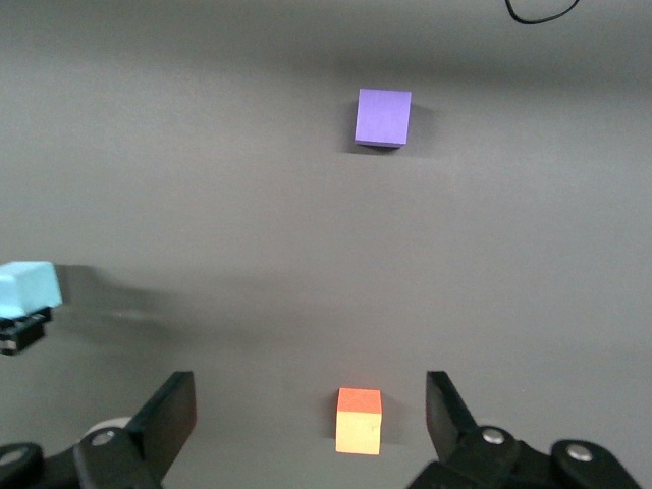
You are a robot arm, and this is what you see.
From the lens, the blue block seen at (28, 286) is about 0.498 metres away.
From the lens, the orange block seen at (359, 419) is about 0.530 metres away.
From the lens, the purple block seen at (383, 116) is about 0.464 metres away.
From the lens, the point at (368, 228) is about 0.546 metres away.
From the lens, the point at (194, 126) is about 0.543 metres away.
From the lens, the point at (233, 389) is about 0.604 metres away.
